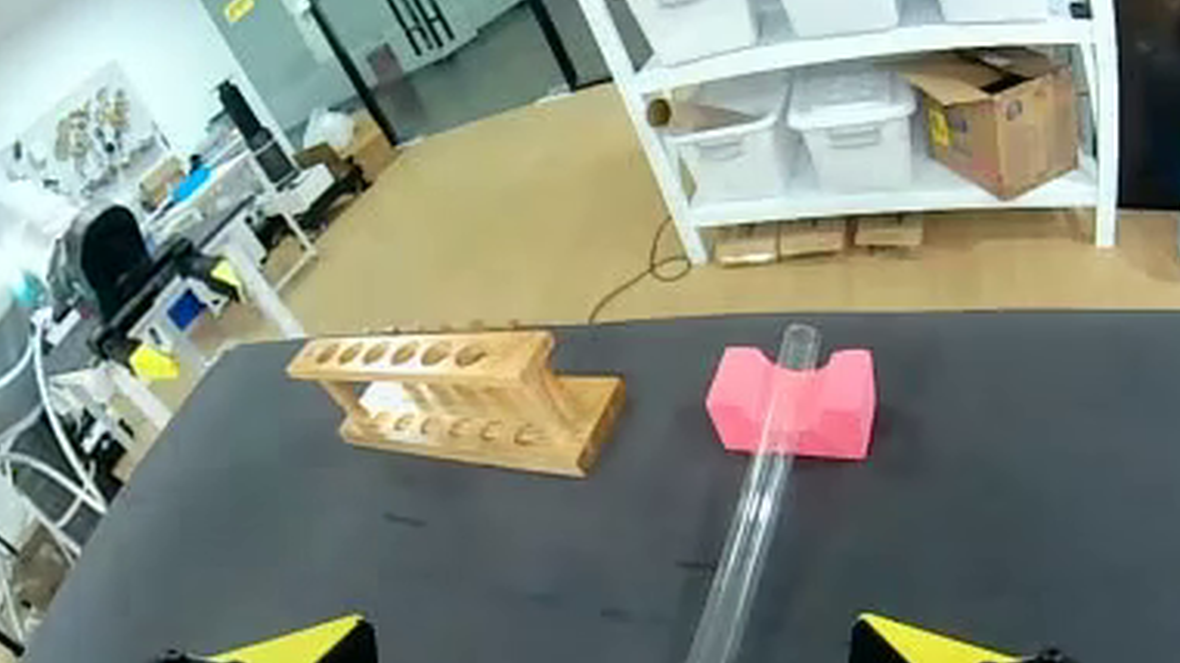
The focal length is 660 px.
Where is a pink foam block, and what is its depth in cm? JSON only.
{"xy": [837, 404], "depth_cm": 30.3}
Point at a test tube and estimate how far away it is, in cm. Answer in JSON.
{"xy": [726, 611], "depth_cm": 27.6}
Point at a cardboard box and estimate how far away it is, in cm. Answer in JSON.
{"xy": [1001, 125], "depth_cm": 117.0}
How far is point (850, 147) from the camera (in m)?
1.409
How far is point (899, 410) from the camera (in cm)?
33.4
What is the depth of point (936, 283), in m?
1.439
